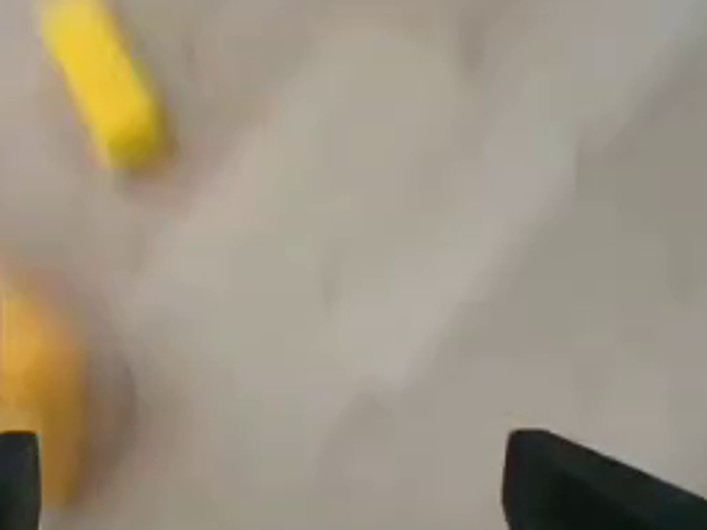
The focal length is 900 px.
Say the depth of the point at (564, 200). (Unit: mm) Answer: 289
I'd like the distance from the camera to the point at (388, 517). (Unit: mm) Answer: 267
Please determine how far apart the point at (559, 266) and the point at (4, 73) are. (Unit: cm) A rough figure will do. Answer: 22
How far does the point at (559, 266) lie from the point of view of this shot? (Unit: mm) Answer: 283
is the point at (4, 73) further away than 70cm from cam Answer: no
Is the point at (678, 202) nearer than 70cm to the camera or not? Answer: yes
